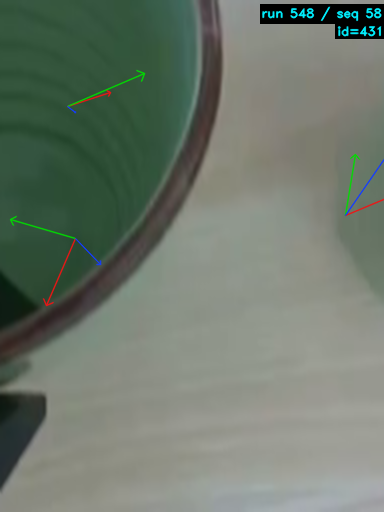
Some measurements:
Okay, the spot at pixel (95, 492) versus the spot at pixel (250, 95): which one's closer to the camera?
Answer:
spot at pixel (95, 492)
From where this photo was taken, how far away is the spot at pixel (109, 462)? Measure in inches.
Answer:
6.7
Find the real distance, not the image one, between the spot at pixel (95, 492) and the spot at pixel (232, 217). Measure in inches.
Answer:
3.4
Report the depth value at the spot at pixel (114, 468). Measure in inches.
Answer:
6.7
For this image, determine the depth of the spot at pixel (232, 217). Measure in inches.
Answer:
7.6
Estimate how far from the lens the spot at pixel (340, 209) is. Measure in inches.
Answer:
7.7
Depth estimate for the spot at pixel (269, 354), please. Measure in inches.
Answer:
7.2
